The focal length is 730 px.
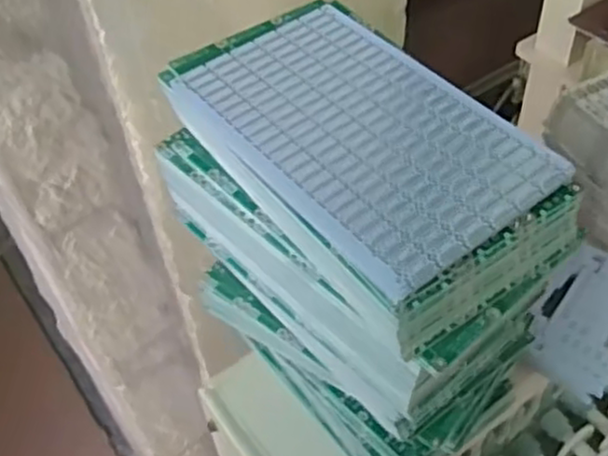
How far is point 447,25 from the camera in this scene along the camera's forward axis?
9.203 ft

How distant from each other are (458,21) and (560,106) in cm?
236.7

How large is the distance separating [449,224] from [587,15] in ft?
1.435

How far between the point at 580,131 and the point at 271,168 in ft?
1.086

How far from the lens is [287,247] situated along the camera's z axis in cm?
34.1

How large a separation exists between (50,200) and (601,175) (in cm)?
48.0

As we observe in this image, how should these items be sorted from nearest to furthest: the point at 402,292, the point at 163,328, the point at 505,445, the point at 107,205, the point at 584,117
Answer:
the point at 402,292, the point at 584,117, the point at 505,445, the point at 107,205, the point at 163,328

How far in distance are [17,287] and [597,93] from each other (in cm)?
185.2

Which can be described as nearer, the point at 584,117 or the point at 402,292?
the point at 402,292

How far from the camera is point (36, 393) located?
2.164 meters

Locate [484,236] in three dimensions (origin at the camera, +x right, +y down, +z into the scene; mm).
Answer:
(72, 3, 287)

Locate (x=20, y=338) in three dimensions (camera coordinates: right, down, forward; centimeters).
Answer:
(-82.0, 32.1, 212.2)

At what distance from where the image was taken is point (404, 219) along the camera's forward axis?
0.955 ft

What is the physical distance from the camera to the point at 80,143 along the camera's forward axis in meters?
0.672

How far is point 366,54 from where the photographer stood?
0.366 meters

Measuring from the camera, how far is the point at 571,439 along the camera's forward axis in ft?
2.060

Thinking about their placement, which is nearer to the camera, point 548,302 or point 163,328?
point 548,302

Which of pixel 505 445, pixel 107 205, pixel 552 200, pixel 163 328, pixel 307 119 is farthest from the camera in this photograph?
pixel 163 328

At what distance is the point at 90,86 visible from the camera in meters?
0.634

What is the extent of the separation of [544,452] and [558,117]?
0.291 metres

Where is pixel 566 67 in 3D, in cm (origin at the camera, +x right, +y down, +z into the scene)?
(25.7, -15.7, 70.5)

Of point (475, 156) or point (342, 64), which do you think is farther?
point (342, 64)

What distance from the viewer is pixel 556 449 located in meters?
0.638
